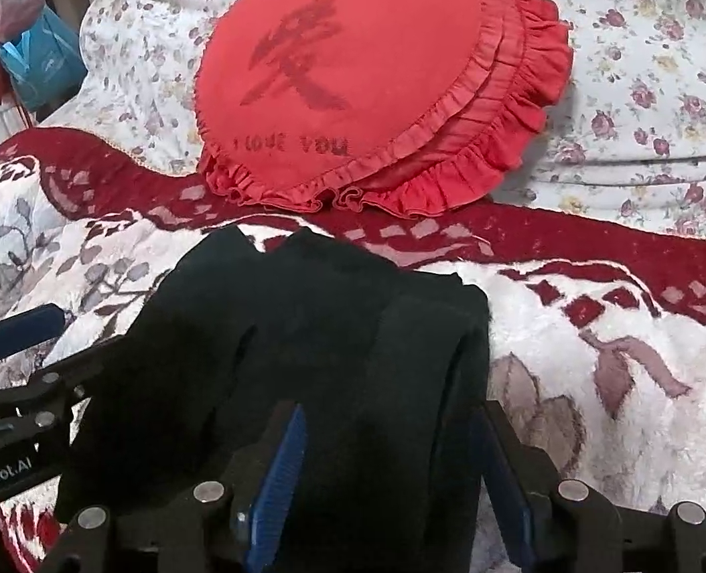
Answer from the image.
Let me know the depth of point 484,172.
Approx. 35.2 centimetres
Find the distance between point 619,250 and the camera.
Approx. 29.2 centimetres
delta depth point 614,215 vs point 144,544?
Approx. 31.5 centimetres
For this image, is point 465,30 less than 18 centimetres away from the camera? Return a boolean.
False
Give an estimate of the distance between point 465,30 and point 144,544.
Approx. 39.7 centimetres
